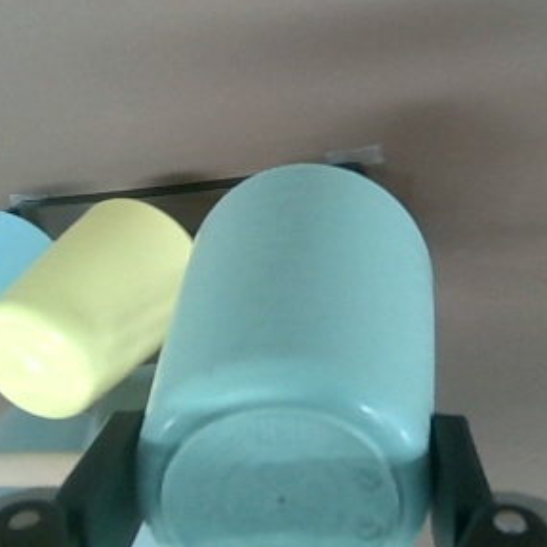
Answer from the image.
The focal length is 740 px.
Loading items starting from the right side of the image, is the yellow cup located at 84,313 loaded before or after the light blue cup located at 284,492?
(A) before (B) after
(B) after
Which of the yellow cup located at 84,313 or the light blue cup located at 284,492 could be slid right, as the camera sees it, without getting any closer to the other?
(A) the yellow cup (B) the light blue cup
(B) the light blue cup
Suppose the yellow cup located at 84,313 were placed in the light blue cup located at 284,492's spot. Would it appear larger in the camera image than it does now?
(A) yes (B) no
(A) yes
